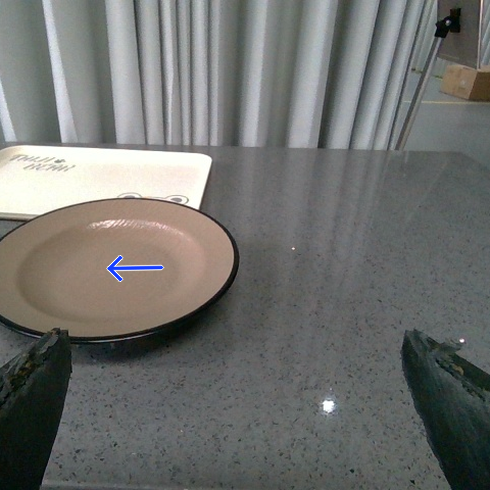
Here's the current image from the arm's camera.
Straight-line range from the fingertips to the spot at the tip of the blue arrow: 12.0 in.
